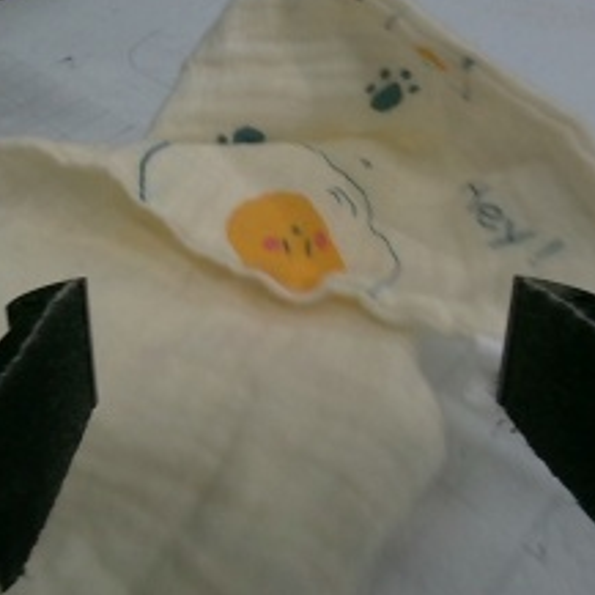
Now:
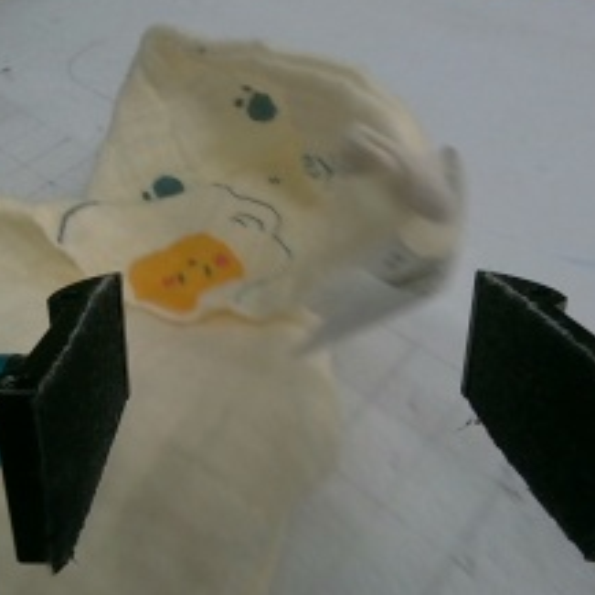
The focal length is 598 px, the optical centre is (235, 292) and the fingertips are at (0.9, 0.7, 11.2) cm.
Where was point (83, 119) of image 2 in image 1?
[145, 106]
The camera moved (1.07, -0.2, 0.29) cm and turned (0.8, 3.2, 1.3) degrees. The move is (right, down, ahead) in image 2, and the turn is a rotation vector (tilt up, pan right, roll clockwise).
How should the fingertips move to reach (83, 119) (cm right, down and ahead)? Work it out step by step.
In image 1: (145, 106)
Lens distortion: small
With the camera's turn undone = (145, 106) rotated by (-0.8, -3.2, -1.3) degrees = (107, 116)
Disparity in x = 107 - 83 = 24 px
Pixels from centre = 107 - 235 = -128 px
Depth = (focal length * move right - pixels from centre * move ahead) / disparity = (598 * 1.07 - (-128) * 0.29) / 24 = (639.86 - (-37.12)) / 24 = 676.98 / 24 = 28.2 cm
Right of the camera = (x - centre x) * depth / focal length = (83 - 235) * 28.2 / 598 = -7.2 cm
Down from the camera = (y - centre y) * depth / focal length = (119 - 292) * 28.2 / 598 = -8.2 cm
From the fingertips = (right, down, depth) - fingertips = (-7.2, -8.2, 28.2) - (0.9, 0.7, 11.2) = (-8.1, -8.9, 17.0) cm
If I closed now, would that point be between the fingertips? no
